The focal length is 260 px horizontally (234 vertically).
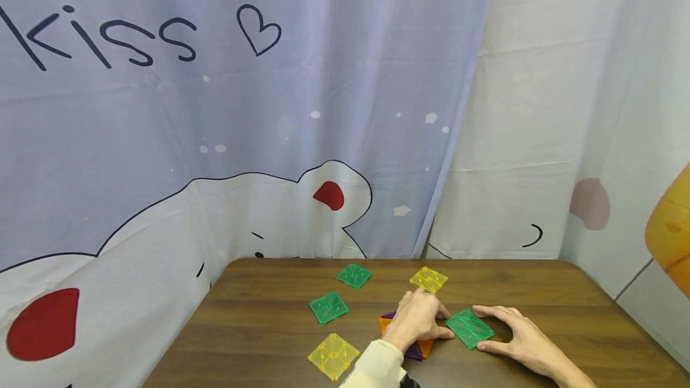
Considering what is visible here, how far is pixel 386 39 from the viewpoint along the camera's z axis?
513 millimetres

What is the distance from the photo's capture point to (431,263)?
777 mm

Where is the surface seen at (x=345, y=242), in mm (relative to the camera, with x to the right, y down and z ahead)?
(-10, 154, 783)

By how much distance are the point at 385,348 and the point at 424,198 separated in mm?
396

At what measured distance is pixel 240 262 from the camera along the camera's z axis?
2.743 feet

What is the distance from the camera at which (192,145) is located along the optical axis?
637 millimetres

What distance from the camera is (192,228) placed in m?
0.671

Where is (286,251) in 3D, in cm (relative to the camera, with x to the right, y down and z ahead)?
(-19.6, 19.6, 82.8)

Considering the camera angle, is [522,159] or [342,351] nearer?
[342,351]

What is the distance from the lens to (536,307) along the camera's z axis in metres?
0.615

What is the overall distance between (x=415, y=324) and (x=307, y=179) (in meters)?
0.438

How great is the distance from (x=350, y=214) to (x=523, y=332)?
1.509 feet

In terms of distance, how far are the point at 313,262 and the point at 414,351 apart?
0.391 meters

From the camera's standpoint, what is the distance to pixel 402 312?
522 mm

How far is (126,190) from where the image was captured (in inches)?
20.83

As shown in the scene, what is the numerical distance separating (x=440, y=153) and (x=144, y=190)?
674 mm

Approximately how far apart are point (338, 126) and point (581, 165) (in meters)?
0.601

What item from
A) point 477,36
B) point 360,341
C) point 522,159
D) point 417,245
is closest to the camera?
point 477,36

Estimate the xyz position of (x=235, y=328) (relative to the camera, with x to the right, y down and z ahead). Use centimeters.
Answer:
(-25.9, 33.8, 60.6)

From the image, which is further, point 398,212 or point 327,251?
point 327,251

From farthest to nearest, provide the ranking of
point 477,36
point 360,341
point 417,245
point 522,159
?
point 417,245 > point 522,159 > point 360,341 > point 477,36

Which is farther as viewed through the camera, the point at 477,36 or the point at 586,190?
the point at 586,190

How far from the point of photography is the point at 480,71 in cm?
56.2
